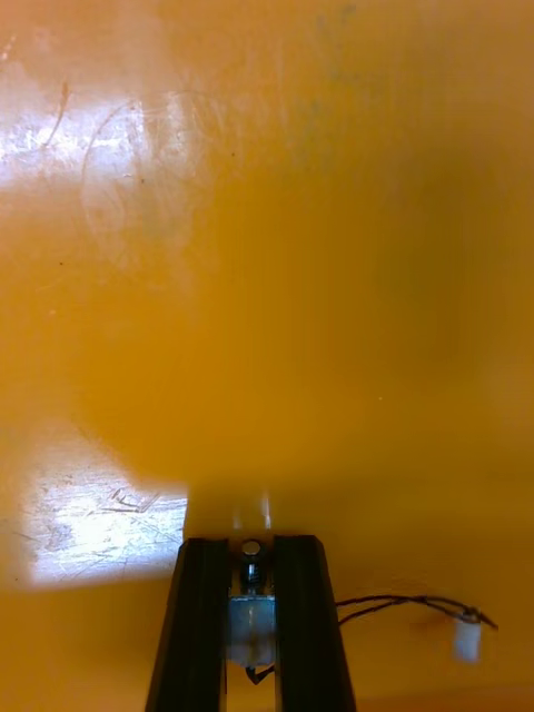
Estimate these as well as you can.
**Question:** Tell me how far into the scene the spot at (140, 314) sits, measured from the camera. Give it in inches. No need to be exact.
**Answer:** 3

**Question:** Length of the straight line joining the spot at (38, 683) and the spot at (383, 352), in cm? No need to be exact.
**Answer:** 12

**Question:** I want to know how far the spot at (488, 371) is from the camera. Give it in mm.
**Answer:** 82

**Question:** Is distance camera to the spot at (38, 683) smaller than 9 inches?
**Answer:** Yes

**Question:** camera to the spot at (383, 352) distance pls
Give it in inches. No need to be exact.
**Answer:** 3

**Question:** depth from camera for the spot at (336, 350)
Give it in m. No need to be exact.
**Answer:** 0.08

